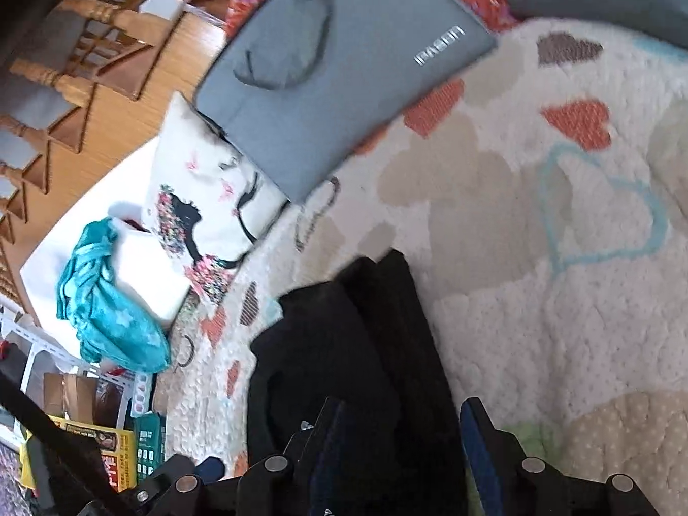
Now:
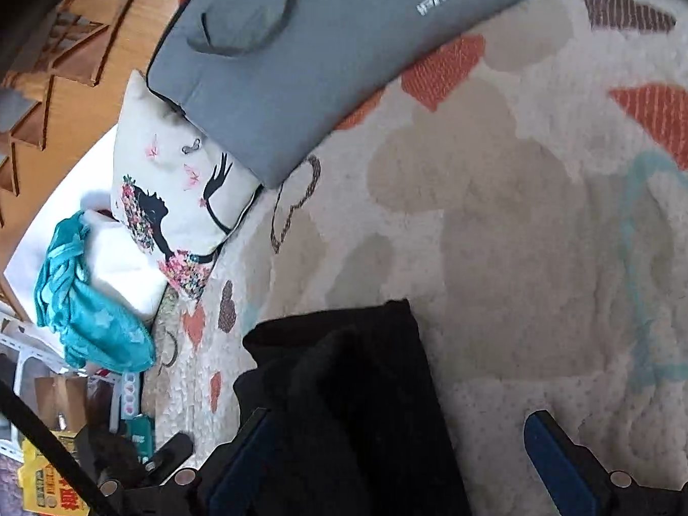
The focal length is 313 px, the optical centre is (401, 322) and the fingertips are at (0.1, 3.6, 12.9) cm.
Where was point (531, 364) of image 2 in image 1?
[485, 281]
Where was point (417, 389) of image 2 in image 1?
[408, 305]
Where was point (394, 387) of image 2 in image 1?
[393, 305]
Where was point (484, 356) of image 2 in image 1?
[455, 281]
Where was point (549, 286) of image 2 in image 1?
[496, 234]
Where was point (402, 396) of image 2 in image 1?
[398, 309]
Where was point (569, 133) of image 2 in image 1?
[513, 142]
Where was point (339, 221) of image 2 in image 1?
[354, 218]
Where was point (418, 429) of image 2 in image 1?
[409, 331]
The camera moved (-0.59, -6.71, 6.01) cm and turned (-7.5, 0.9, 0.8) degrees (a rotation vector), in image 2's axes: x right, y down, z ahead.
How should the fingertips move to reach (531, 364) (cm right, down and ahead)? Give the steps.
Match in image 1: (485, 281)
Lens distortion: small
Without the rotation = (485, 281) rotated by (7.5, -0.9, -0.8) degrees = (481, 237)
Disparity in y = 237 - 364 = -127 px
Pixels from centre = 237 - 322 = -85 px
Depth = (focal length * move down - pixels from centre * move ahead) / disparity = (313 * (-6.71) - (-85) * 6.01) / (-127) = (-2100.23 - (-510.85)) / (-127) = -1589.38 / (-127) = 12.5 cm
Right of the camera ≈ 5.6 cm
Down from the camera ≈ 1.8 cm
Offset = (right, down, depth) - fingertips = (5.6, 1.8, 12.5) - (0.1, 3.6, 12.9) = (5.5, -1.8, -0.4) cm
Between the fingers? no
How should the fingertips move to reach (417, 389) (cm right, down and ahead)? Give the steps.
Match in image 1: (408, 305)
Lens distortion: small
Without the rotation = (408, 305) rotated by (7.5, -0.9, -0.8) degrees = (403, 263)
Disparity in y = 263 - 389 = -126 px
Pixels from centre = 263 - 322 = -59 px
Depth = (focal length * move down - pixels from centre * move ahead) / disparity = (313 * (-6.71) - (-59) * 6.01) / (-126) = (-2100.23 - (-354.59)) / (-126) = -1745.64 / (-126) = 13.9 cm
Right of the camera = (x - centre x) * depth / focal length = (417 - 401) * 13.9 / 313 = 0.7 cm
Down from the camera = (y - centre y) * depth / focal length = (389 - 322) * 13.9 / 313 = 3.0 cm
Offset = (right, down, depth) - fingertips = (0.7, 3.0, 13.9) - (0.1, 3.6, 12.9) = (0.6, -0.6, 1.0) cm
Between the fingers? maybe
